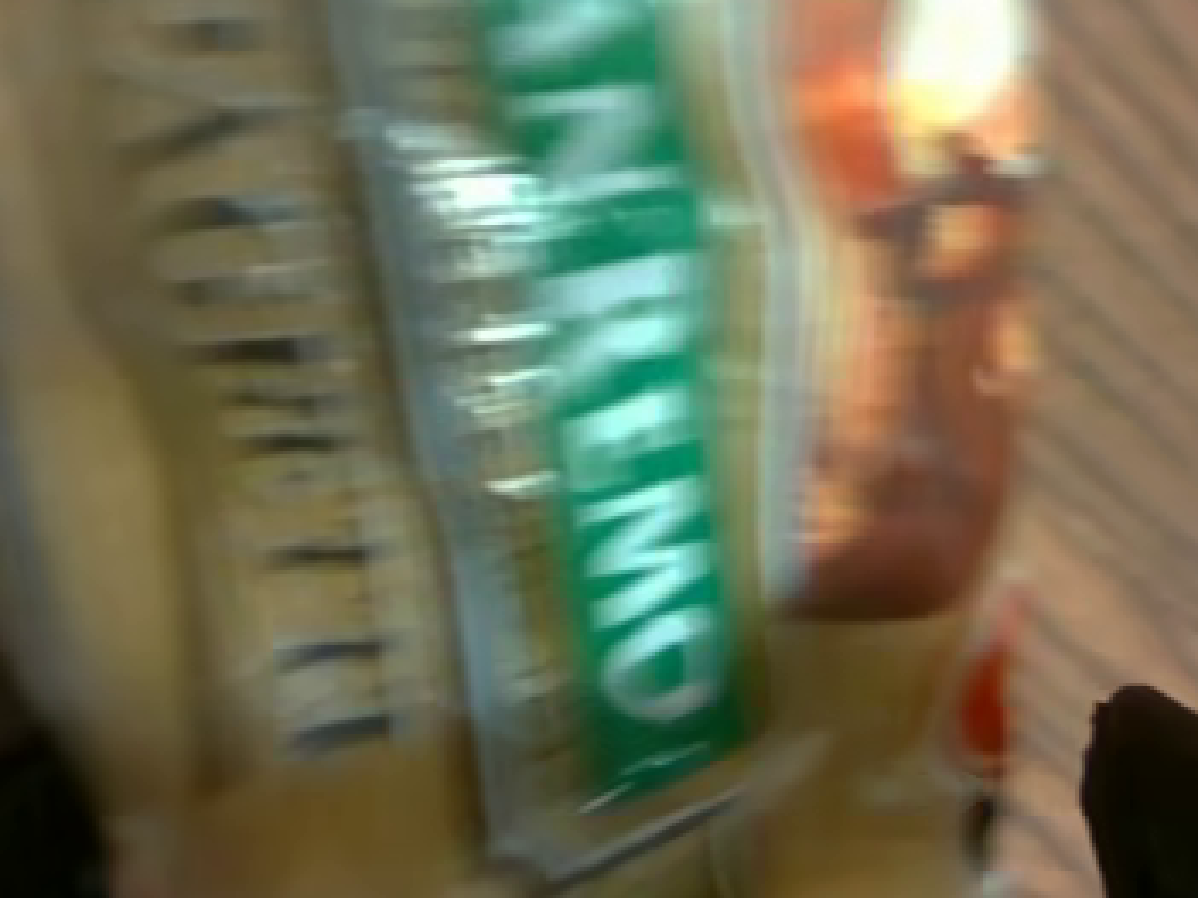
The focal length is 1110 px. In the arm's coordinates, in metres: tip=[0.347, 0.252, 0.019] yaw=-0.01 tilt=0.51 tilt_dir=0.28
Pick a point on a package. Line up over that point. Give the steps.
Package: at (469, 165)
Going straight down, the gripper lands at: (533, 607)
Offset right in the picture ≈ -0.012 m
Offset up in the picture ≈ 0.049 m
Picture right, in the arm's axes = (cos(yaw), sin(yaw)) = (cos(-0.01), sin(-0.01)) = (1.000, -0.010)
Picture up, in the arm's axes = (-sin(yaw), cos(yaw)) = (0.010, 1.000)
Move = offset right × picture right + offset up × picture up = -0.012 × (1.000, -0.010) + 0.049 × (0.010, 1.000) = (-0.012, 0.049) m
Goal = tip + move = (0.347, 0.252) + (-0.012, 0.049) = (0.335, 0.301) m
Length of the move = √((-0.012)² + 0.049²) = 0.050 m
Lined up to begin with (within 0.02 m)? 0.050 ≥ 0.02, so no
